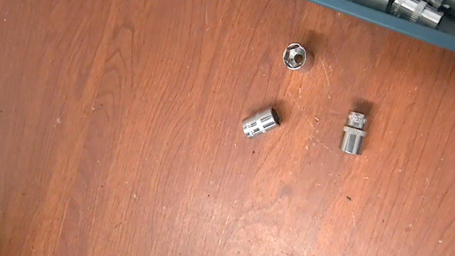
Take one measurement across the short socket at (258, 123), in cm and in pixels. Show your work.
Real size ≈ 2.8 cm
Edge pixels: (243, 131), (278, 114)
Size in pixels = √((278 - 243)² + (131 - 114)²) = 39 px
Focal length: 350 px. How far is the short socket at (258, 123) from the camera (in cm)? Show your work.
Distance = focal length · real size / size in pixels = 350 · 2.8 / 39 = 25.1 cm
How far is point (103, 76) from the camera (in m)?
0.322
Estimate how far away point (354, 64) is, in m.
0.241
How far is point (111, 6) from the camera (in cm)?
32.0
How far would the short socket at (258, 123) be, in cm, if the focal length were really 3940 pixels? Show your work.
Distance = focal length · real size / size in pixels = 3940 · 2.8 / 39 = 282.9 cm
